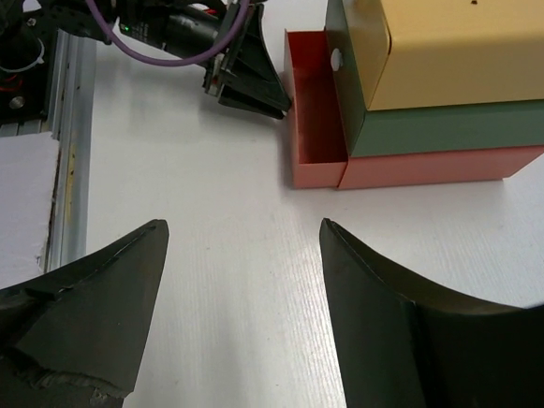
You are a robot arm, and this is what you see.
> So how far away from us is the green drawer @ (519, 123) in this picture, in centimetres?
Looks like 30.6 cm.
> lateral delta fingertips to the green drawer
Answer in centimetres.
Approximately 22.5 cm to the right.
